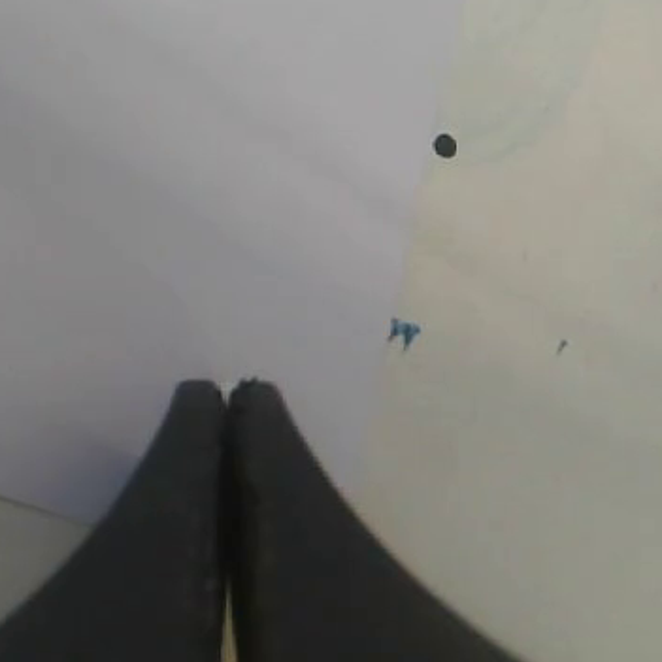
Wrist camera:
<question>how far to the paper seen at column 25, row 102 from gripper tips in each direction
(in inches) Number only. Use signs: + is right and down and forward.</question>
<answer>(-1.1, -1.5, 1.0)</answer>
